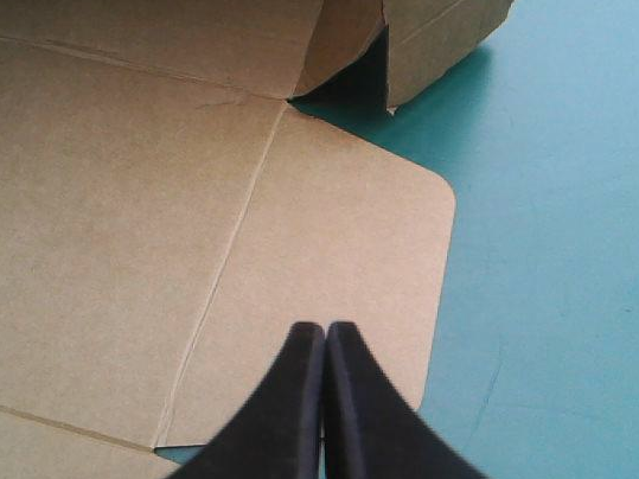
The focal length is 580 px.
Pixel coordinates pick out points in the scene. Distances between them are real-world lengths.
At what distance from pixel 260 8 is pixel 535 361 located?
0.765 ft

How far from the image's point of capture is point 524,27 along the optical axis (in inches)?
12.59

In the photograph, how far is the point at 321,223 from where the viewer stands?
26.8 centimetres

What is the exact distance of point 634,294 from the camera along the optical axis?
253 mm

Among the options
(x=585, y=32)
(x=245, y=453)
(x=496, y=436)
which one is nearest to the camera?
(x=245, y=453)

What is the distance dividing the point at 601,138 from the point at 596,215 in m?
0.044

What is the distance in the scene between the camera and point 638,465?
8.92 inches

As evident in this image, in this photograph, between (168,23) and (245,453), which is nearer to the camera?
(245,453)

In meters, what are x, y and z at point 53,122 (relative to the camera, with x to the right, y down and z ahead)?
(-0.135, -0.060, 0.298)

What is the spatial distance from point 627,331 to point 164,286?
0.196 m

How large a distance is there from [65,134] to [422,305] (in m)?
0.195

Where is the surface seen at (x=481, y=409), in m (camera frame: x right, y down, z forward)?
(0.064, 0.066, 0.235)

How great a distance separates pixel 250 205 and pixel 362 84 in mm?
91

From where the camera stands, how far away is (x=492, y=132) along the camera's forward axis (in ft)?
0.951

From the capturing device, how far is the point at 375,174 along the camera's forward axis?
0.277m

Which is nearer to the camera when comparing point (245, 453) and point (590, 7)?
point (245, 453)

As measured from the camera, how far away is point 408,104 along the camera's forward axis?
30.0 cm

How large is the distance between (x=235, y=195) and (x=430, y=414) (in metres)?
0.129

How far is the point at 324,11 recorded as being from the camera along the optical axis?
32.1 cm

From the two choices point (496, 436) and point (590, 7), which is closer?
point (496, 436)

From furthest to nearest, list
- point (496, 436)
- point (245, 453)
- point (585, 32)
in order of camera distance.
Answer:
1. point (585, 32)
2. point (496, 436)
3. point (245, 453)

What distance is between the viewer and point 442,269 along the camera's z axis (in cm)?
26.0

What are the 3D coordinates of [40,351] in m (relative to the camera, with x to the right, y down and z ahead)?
(-0.116, 0.046, 0.248)
